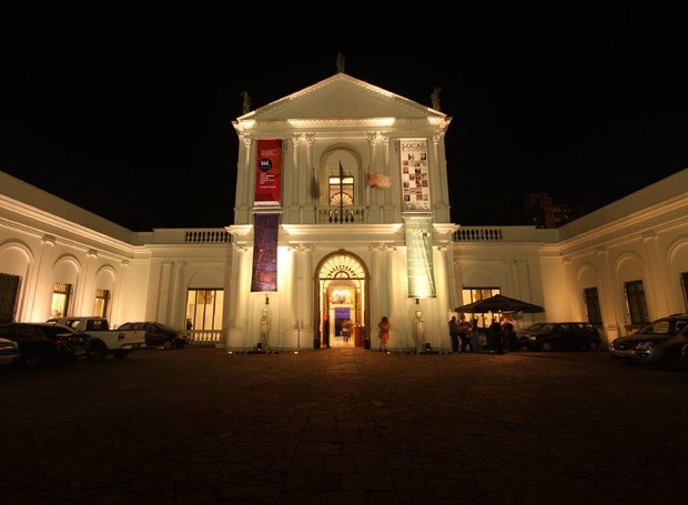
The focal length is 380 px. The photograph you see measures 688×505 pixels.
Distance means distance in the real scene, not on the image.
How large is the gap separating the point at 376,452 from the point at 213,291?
18.3 meters

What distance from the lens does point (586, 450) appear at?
13.2 ft

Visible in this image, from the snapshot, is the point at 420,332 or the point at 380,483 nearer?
the point at 380,483

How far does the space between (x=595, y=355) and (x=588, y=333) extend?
110 inches

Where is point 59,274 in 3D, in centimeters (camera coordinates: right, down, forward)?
(-1254, 98, 1653)

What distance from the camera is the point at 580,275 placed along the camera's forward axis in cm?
1944

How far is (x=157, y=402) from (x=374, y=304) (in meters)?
11.0

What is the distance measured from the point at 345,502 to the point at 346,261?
1498 centimetres

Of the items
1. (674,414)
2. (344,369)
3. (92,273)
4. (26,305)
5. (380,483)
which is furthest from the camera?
(92,273)

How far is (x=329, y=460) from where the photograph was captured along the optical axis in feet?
12.1

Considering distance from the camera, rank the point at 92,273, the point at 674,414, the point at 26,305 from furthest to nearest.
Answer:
the point at 92,273 > the point at 26,305 > the point at 674,414

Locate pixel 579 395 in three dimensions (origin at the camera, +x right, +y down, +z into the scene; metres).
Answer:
(4.27, 2.59, 6.80)

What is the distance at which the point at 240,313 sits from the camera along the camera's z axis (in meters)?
16.4

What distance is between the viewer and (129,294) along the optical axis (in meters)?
20.9

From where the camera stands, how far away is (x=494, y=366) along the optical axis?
36.0 feet

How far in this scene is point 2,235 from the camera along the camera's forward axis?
13.9 metres

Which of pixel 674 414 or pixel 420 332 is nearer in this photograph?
pixel 674 414

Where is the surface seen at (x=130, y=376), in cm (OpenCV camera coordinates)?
(-526, 306, 923)

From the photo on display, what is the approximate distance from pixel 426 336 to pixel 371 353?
2935 mm

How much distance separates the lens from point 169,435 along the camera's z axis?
4.48 m

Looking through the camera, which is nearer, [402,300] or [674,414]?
[674,414]

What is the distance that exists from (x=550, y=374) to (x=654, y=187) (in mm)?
11056

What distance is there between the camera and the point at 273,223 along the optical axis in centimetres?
1647
